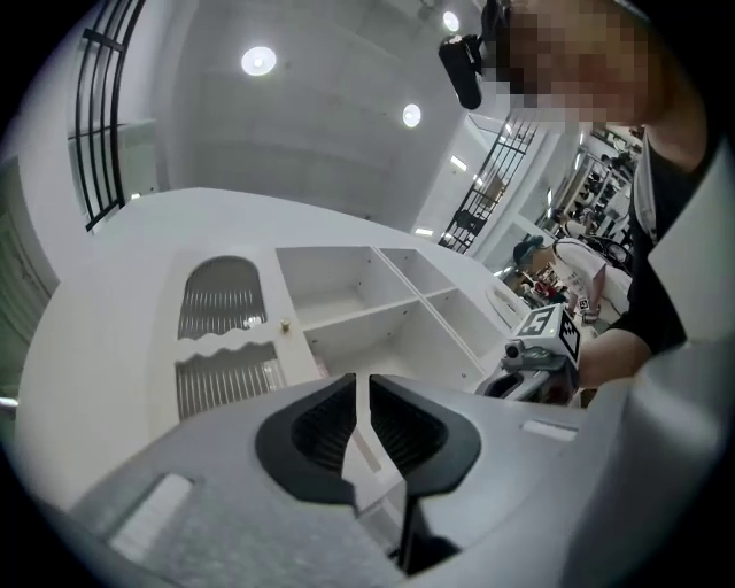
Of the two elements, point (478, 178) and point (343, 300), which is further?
point (478, 178)

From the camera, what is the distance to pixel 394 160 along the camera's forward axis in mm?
4181

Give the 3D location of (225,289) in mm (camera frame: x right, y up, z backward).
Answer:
(-326, 3, -340)

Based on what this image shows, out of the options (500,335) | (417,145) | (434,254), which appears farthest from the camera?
(417,145)

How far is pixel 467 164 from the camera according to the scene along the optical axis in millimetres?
4409

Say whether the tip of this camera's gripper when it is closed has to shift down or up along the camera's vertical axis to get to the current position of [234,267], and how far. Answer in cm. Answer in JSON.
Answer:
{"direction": "up", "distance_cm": 11.8}

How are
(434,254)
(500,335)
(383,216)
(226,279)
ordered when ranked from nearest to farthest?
1. (226,279)
2. (500,335)
3. (434,254)
4. (383,216)

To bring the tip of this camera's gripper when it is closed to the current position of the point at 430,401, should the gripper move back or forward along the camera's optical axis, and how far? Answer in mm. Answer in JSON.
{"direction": "back", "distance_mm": 45}

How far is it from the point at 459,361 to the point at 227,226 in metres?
1.42

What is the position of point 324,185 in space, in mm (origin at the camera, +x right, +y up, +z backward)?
(-1095, 2811, -4118)

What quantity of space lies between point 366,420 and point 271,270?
51.5cm

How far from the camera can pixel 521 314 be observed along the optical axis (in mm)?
1434

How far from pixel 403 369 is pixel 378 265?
427 millimetres

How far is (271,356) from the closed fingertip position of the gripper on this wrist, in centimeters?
25.1

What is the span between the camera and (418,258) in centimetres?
88.4

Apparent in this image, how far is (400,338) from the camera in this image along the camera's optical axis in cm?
66.4

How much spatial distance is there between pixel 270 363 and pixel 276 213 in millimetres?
1405

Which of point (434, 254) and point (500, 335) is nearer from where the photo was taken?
point (500, 335)

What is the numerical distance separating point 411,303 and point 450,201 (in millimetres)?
6170

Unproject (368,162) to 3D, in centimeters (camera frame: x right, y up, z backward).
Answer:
(6.1, 349.5, -406.7)

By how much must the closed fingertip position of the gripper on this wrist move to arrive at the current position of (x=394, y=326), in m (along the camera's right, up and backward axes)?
(0.098, -0.078, -0.521)

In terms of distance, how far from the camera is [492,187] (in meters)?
3.37

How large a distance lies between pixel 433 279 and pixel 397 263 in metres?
0.20

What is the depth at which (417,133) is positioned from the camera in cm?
371.0

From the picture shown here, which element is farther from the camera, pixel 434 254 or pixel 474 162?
pixel 474 162

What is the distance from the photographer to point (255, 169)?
10.135 feet

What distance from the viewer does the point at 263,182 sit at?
11.048ft
